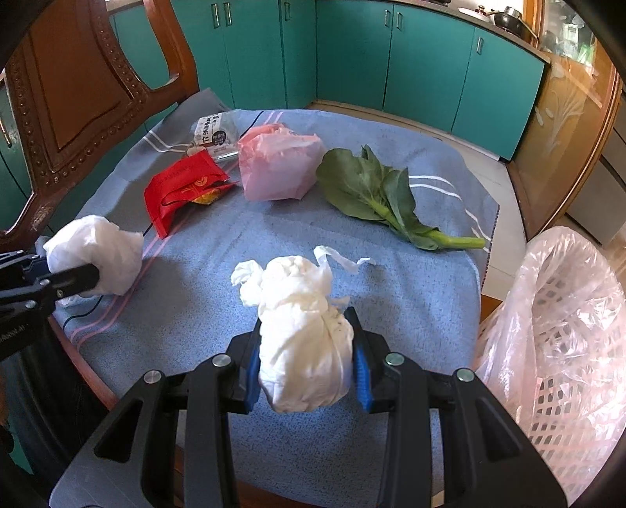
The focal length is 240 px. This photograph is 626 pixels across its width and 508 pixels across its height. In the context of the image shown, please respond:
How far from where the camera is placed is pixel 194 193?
0.195m

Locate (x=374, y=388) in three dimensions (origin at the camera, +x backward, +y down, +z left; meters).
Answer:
(-0.067, 0.043, -0.021)

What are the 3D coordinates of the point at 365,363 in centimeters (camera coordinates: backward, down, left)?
(-7.6, 3.8, -1.9)

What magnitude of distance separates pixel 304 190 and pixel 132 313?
17.4cm

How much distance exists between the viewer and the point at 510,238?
0.737 m

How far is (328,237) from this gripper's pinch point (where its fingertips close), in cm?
7.1

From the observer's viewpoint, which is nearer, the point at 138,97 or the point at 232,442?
the point at 232,442

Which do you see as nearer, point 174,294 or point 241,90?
point 174,294

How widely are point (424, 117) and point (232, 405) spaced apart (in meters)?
1.508

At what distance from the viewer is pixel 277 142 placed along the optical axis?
155mm

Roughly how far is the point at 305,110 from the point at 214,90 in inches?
23.00

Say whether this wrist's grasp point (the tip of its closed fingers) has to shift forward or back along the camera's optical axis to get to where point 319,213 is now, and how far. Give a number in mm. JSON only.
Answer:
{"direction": "forward", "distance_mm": 64}

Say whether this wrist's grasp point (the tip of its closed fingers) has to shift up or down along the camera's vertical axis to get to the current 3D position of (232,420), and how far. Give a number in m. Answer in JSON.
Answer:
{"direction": "down", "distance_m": 0.055}

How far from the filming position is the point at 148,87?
0.220 metres

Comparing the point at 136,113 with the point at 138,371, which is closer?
the point at 138,371

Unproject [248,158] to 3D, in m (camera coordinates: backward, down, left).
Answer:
(-0.155, -0.066, 0.042)

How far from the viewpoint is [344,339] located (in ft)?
0.295

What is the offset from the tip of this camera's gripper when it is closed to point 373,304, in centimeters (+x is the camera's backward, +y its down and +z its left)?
(-1.6, -0.5, -3.9)

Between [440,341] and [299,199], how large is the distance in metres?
0.153

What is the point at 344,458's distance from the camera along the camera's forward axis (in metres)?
0.090

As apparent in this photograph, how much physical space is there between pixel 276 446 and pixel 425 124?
152.2 centimetres

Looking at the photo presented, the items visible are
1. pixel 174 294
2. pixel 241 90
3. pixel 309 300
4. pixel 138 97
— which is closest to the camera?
pixel 309 300

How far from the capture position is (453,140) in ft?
3.688

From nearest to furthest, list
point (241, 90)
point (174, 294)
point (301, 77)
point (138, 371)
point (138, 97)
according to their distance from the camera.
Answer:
1. point (138, 371)
2. point (174, 294)
3. point (138, 97)
4. point (241, 90)
5. point (301, 77)

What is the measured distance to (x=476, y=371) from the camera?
10.6cm

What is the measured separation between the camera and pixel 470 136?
1.043m

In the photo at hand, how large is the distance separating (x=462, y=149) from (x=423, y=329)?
1409 millimetres
